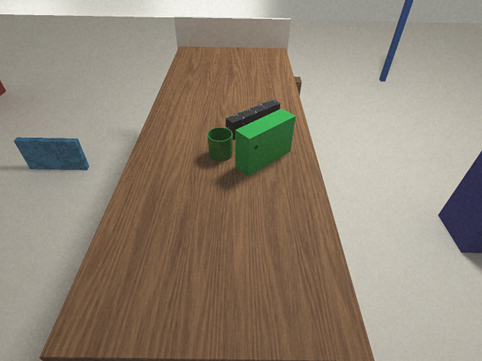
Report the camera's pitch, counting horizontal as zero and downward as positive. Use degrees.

42

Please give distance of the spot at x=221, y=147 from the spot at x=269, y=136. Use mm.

161

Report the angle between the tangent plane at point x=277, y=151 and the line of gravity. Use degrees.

0

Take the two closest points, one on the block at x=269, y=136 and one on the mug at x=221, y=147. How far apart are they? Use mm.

43

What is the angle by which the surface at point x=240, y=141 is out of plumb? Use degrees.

0

